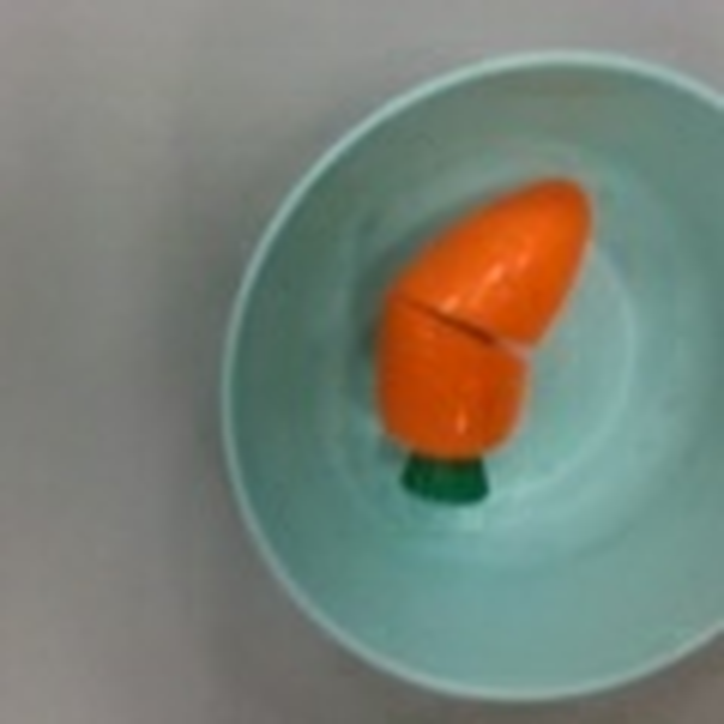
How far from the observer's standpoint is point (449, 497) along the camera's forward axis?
0.208 meters

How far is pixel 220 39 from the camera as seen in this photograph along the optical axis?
0.709 feet

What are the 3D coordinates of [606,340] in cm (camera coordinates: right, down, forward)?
(5.4, -1.3, 23.1)

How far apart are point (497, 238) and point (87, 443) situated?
0.375 ft

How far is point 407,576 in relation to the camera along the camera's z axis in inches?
8.52

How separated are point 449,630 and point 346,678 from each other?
0.052 metres

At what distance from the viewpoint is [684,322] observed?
0.224 meters

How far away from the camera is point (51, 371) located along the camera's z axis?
0.226 metres

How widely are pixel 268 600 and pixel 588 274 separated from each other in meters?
0.117

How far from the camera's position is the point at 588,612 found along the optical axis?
0.212 meters

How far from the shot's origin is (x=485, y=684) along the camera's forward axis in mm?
195

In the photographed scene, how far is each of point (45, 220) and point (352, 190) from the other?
3.05 inches

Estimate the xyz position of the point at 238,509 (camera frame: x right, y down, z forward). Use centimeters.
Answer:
(-3.9, 3.1, 23.6)

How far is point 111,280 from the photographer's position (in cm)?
22.4

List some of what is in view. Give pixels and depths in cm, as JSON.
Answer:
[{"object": "pale teal bowl", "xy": [286, 304], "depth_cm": 20.1}, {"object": "toy orange carrot", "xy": [473, 322], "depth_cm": 19.1}]
